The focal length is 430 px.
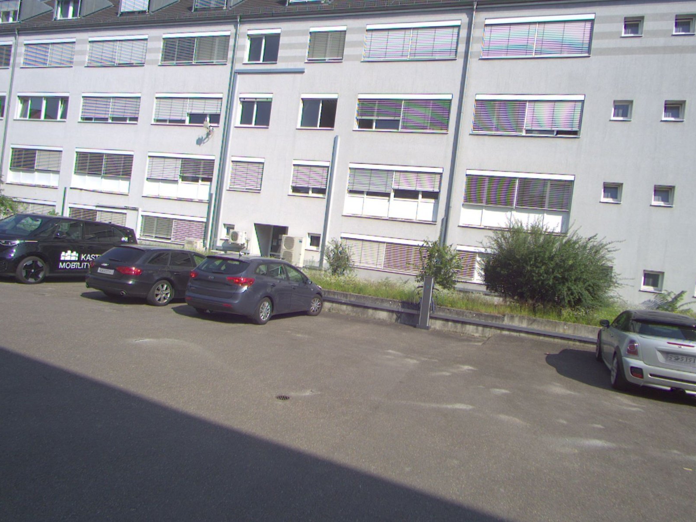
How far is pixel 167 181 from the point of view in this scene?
23248mm

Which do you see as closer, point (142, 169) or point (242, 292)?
point (242, 292)

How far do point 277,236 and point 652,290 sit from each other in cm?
1728

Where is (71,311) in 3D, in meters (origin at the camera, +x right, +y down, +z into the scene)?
(-5.41, 0.95, 8.66)

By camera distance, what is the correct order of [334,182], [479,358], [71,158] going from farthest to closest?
[71,158] > [334,182] > [479,358]

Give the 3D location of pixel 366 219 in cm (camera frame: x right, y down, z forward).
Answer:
(85, -178, 1922)

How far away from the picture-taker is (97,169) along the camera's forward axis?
88.9 feet

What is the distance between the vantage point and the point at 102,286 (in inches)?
402

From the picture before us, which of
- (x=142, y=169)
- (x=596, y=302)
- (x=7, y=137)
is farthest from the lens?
(x=7, y=137)

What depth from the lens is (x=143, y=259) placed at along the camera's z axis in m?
10.4

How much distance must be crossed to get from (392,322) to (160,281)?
6355 mm

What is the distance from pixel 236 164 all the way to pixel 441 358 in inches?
655

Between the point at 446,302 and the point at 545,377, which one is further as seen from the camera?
the point at 446,302

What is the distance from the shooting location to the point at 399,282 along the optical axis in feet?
51.6

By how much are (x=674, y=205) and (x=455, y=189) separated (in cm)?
794

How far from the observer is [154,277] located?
1055 centimetres

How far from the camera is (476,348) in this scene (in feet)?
32.4

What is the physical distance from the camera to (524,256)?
40.7 ft

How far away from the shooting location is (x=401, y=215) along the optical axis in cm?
1882

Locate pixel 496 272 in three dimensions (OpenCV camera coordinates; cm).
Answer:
(466, 36, 1326)

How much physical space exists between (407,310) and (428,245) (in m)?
4.10

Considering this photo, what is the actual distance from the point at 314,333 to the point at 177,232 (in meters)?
15.9

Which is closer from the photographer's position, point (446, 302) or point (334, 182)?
point (446, 302)
